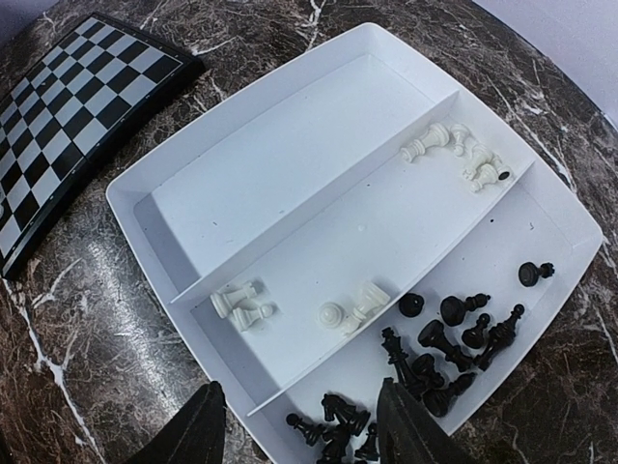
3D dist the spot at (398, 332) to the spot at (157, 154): 0.207 metres
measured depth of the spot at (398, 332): 0.198 metres
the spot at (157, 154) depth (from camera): 0.222 metres
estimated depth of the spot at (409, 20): 0.300 metres
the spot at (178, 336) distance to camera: 0.210 metres
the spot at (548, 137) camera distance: 0.241 metres
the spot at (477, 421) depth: 0.175 metres
